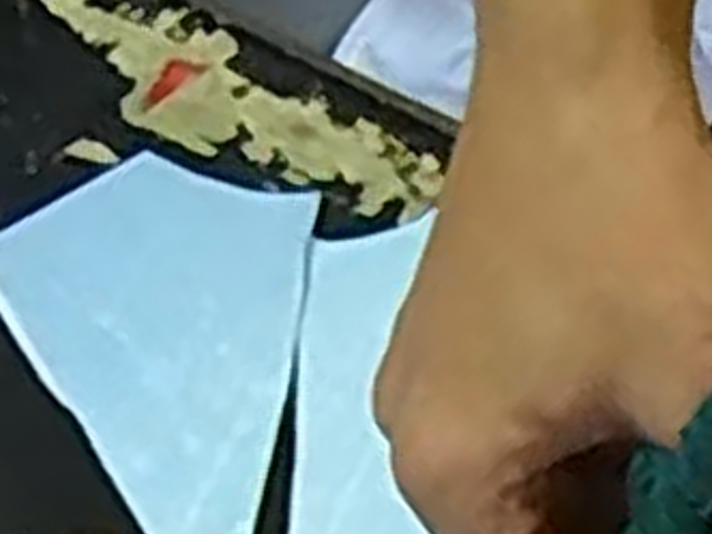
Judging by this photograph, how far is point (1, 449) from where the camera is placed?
1.349ft

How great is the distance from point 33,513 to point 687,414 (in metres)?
0.166

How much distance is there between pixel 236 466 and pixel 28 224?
0.107 m

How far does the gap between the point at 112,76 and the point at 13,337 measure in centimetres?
12.0

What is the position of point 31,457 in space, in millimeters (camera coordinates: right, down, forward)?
(-80, 47, 409)

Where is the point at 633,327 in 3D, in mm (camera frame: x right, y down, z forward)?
(53, 11, 313)

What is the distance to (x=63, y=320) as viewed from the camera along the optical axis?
44.0 centimetres

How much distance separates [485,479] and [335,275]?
5.24 inches

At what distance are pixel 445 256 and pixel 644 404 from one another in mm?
56

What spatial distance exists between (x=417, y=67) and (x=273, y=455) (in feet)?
3.084

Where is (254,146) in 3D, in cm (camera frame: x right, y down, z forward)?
(-3.1, -3.7, 49.9)

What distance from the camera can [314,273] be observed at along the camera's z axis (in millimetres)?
455

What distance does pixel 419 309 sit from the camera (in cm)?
35.2

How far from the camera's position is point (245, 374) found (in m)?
0.431

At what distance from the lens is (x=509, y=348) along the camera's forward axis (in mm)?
325

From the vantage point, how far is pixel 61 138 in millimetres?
501

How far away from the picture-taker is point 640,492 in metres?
0.321

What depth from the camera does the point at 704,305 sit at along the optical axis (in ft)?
1.018
